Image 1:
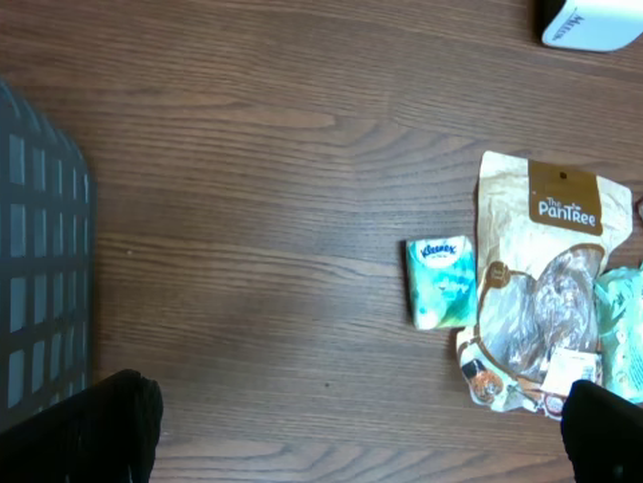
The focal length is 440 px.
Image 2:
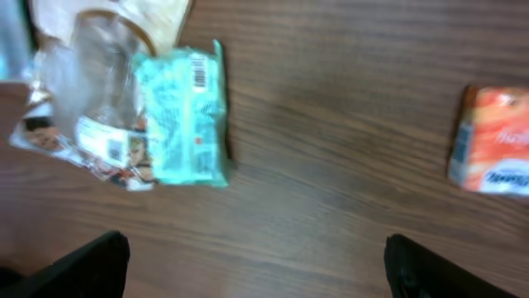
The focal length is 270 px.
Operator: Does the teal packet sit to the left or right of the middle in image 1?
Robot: Right.
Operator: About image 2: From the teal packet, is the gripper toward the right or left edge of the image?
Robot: Right.
